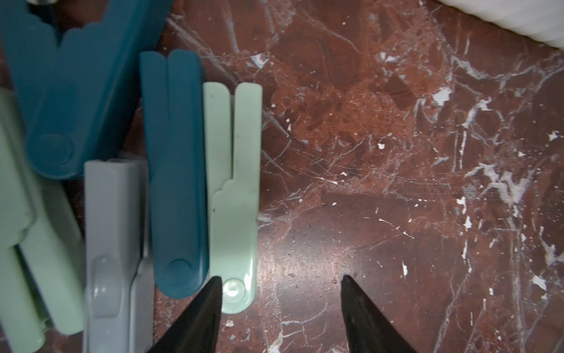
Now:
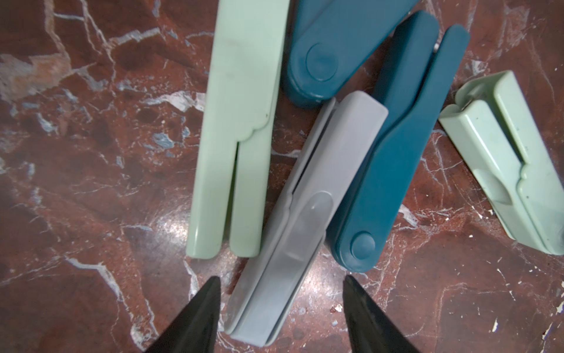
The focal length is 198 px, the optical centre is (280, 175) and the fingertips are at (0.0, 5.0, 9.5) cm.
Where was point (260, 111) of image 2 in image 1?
[18, 215]
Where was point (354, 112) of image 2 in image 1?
[87, 182]
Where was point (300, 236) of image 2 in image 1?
[105, 296]
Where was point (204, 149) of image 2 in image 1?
out of view
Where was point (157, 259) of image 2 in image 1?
out of view
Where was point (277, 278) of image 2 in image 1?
[102, 341]
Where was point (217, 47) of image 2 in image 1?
out of view
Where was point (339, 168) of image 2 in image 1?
[103, 230]
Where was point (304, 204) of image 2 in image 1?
[90, 273]
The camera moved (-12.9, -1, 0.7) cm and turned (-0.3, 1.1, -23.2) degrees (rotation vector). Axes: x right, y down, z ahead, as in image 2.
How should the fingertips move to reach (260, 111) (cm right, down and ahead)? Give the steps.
Match in image 1: (18, 215)
Lens distortion: small
Corrected for the turn = (18, 215) rotated by (0.3, -1.1, 23.2) degrees = (13, 105)
Shift in x = 13 - 260 = -247 px
Pixels from centre = 13 - 280 = -267 px
Depth = (focal length · move right - pixels from centre · move ahead) / shift = (198 · (-12.9) - (-267) · 0.7) / (-247) = (-2554.2 - (-186.9)) / (-247) = -2367.3 / (-247) = 9.6 cm
Right of the camera ≈ -1.0 cm
Down from the camera ≈ -2.9 cm
Offset = (right, down, depth) - fingertips = (-1.0, -2.9, 9.6) - (0.0, 5.0, 9.5) = (-1.0, -7.9, 0.1) cm
Between the fingers? no
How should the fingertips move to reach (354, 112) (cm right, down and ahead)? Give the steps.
Match in image 1: (87, 182)
Lens distortion: small
Corrected for the turn = (87, 182) rotated by (0.3, -1.1, 23.2) degrees = (93, 102)
Shift in x = 93 - 354 = -261 px
Pixels from centre = 93 - 280 = -187 px
Depth = (focal length · move right - pixels from centre · move ahead) / shift = (198 · (-12.9) - (-187) · 0.7) / (-261) = (-2554.2 - (-130.9)) / (-261) = -2423.3 / (-261) = 9.3 cm
Right of the camera ≈ 3.5 cm
Down from the camera ≈ -2.7 cm
Offset = (right, down, depth) - fingertips = (3.5, -2.7, 9.3) - (0.0, 5.0, 9.5) = (3.5, -7.7, -0.2) cm
Between the fingers? no
